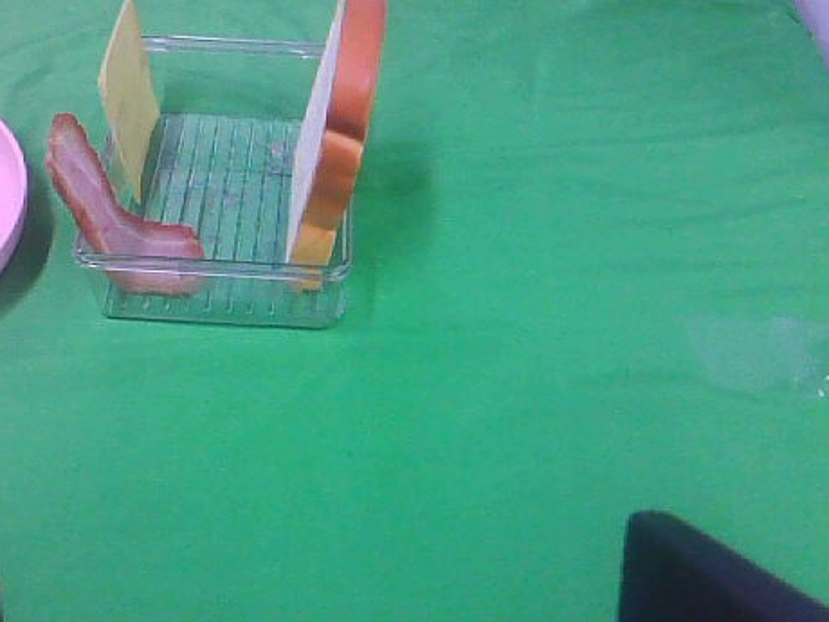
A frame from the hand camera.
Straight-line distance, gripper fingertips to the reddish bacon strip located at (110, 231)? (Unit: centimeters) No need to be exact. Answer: Looks like 35 centimetres.
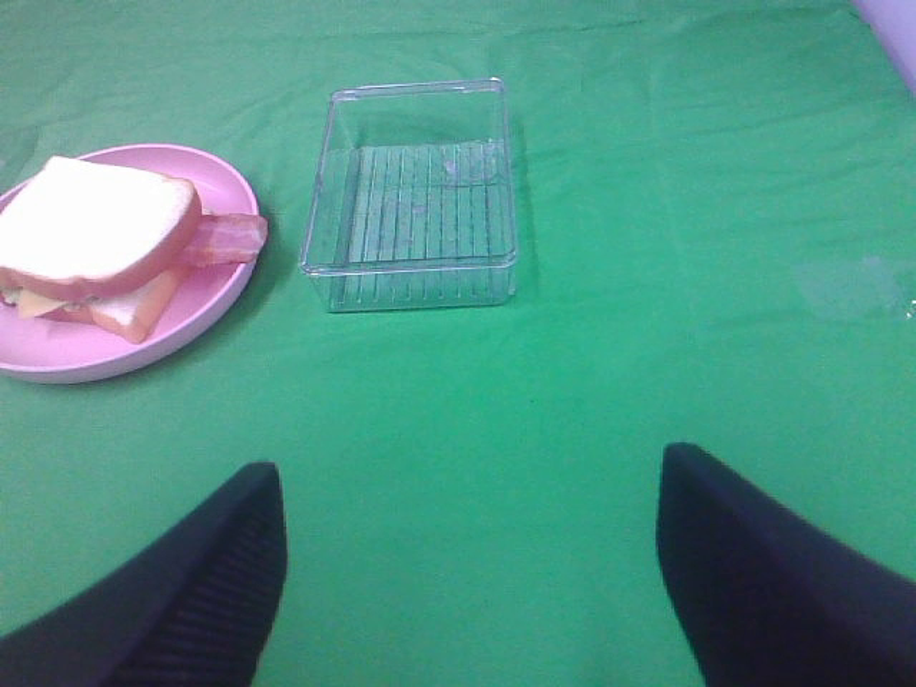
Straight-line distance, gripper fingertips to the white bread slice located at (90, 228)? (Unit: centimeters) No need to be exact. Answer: Looks like 41 centimetres.
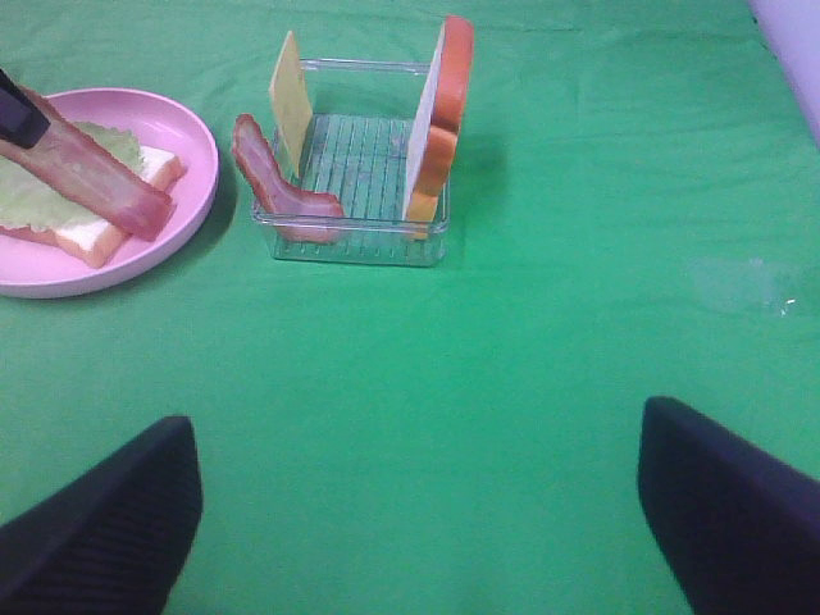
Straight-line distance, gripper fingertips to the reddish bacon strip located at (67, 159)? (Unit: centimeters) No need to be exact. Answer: Looks like 40 centimetres.
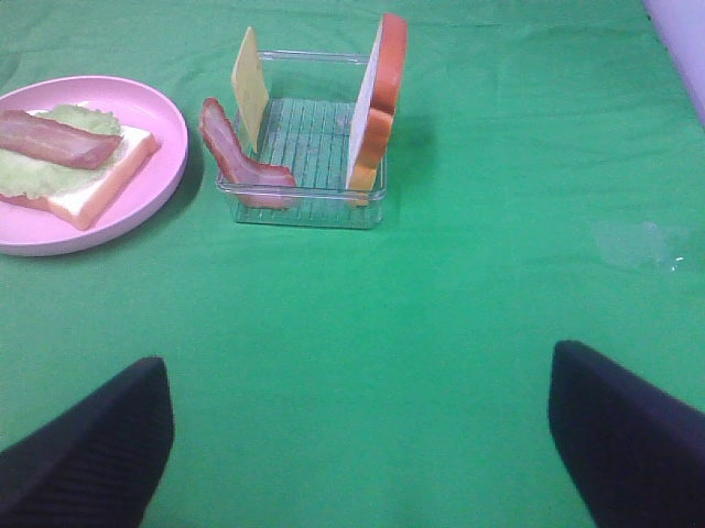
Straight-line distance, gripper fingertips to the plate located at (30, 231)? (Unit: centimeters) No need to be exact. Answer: Looks like 41 centimetres.
